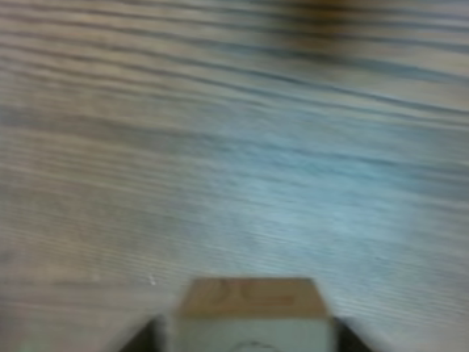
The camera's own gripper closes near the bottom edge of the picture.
gripper tip distance to the pale whitish block: 0.02 m
